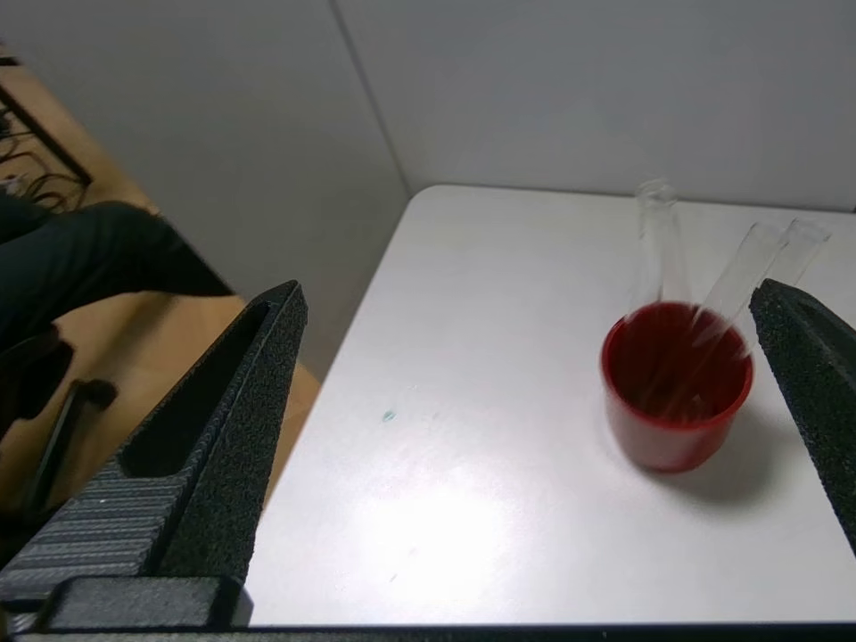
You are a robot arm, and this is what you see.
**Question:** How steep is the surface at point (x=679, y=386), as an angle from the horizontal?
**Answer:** 63 degrees

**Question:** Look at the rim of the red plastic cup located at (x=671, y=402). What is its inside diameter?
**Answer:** 0.08 m

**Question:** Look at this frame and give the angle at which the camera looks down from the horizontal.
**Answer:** 52 degrees

